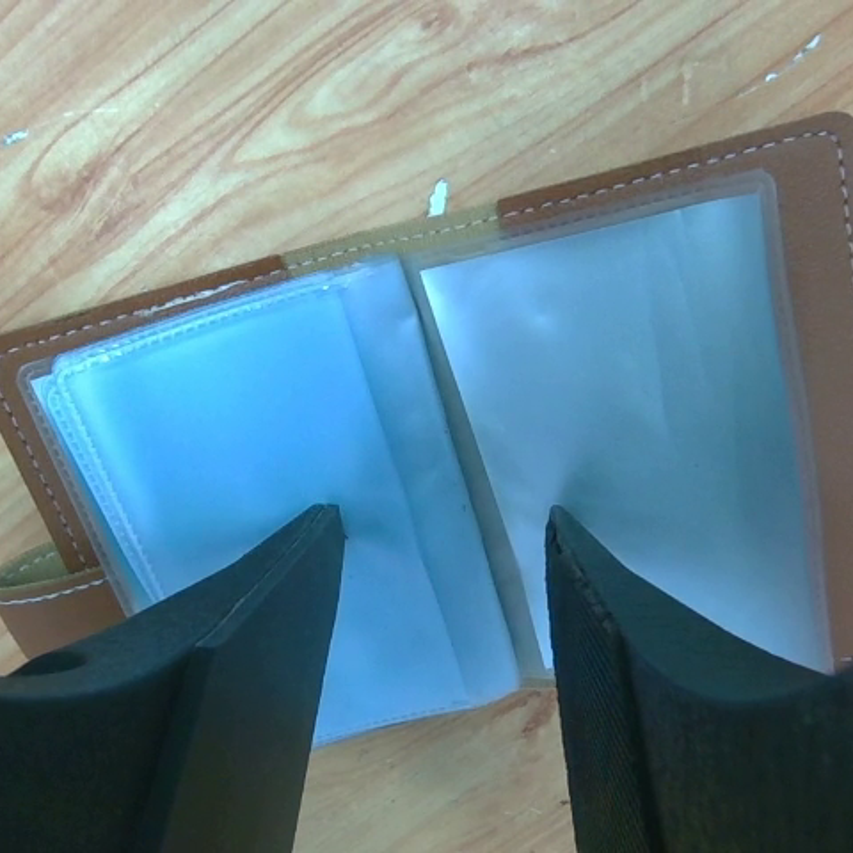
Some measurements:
Forward gap along the gripper's axis between gripper tips and the open card holder at column 645, row 393? I need it in mm. A rough figure will do. Just the number. -> 9
Looking at the image, does the open card holder at column 645, row 393 sit to the right of the end effector? -> Yes
